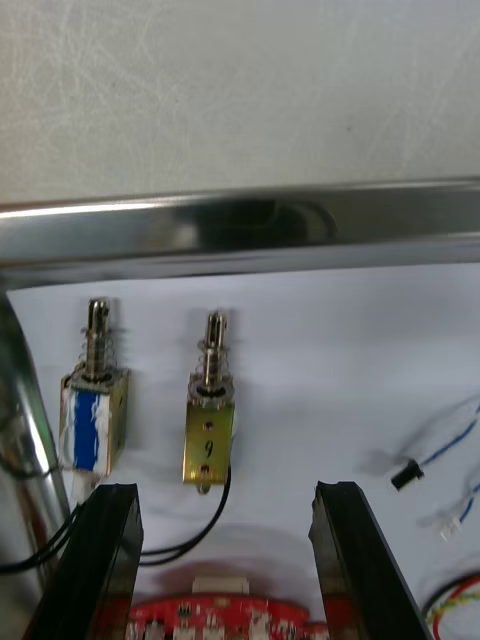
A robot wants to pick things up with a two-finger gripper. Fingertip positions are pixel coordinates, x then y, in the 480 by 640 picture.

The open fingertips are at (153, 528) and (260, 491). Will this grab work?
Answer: No

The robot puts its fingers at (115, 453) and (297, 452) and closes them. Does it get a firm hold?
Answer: No

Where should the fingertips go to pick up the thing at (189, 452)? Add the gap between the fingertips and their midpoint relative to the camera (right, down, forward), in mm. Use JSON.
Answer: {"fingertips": [[150, 405], [269, 409]], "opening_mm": 37, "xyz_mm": [-6, 30, 120]}

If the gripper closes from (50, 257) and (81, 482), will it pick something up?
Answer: Yes

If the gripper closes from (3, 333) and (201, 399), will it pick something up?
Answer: No

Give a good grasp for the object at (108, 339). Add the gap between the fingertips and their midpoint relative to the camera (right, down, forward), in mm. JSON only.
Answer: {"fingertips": [[31, 399], [157, 383]], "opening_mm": 38, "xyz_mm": [-41, 24, 117]}

